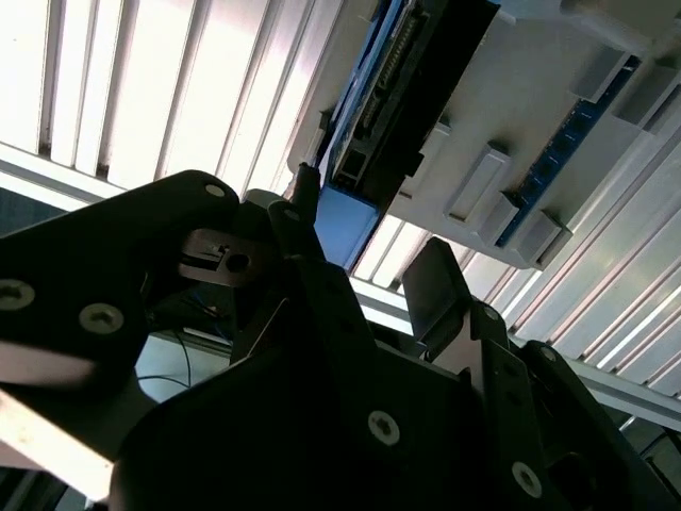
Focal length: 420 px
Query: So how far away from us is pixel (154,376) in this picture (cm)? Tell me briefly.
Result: Pixel (154,376) has a depth from the camera of 137.5 cm.
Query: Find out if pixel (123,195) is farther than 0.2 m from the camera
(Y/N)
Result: N
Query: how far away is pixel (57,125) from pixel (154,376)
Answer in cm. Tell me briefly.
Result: The actual distance between pixel (154,376) and pixel (57,125) is close to 126.5 cm.
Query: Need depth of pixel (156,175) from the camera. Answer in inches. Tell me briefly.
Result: The z-distance from the camera to pixel (156,175) is 12.0 in.
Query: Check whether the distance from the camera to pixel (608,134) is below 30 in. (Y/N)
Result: Y
